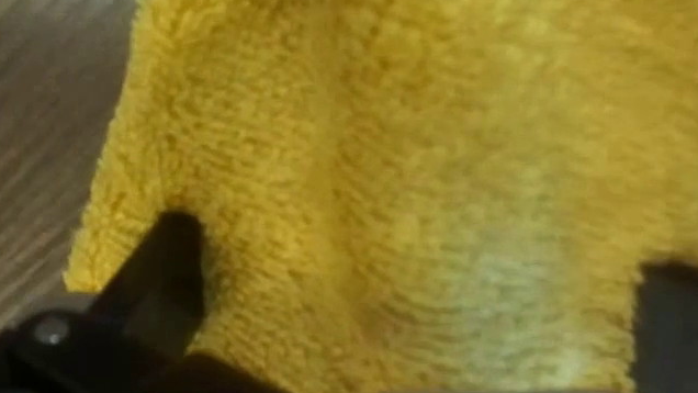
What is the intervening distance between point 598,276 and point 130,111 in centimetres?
9.0

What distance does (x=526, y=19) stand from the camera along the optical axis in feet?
0.44

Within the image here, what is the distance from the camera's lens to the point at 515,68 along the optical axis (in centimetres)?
13.6

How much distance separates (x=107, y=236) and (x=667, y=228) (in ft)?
0.34

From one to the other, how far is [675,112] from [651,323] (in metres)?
0.04

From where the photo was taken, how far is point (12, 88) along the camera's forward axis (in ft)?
0.51

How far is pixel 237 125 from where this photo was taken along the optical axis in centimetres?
14.8

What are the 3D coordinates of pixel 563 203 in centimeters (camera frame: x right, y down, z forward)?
(3.7, 0.1, 14.4)

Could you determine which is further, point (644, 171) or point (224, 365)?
point (644, 171)

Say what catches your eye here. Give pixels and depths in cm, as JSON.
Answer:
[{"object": "folded towel", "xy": [501, 60], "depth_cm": 13.5}]

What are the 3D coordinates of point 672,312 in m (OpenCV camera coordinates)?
(0.053, 0.019, 0.142)

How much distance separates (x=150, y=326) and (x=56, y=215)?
6.6 cm

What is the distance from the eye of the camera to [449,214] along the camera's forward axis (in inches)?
5.70

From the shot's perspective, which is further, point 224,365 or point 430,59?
point 430,59

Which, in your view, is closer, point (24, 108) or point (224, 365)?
point (224, 365)

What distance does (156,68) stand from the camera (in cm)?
14.6

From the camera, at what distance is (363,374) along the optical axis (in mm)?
159

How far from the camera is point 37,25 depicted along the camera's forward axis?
0.15 metres
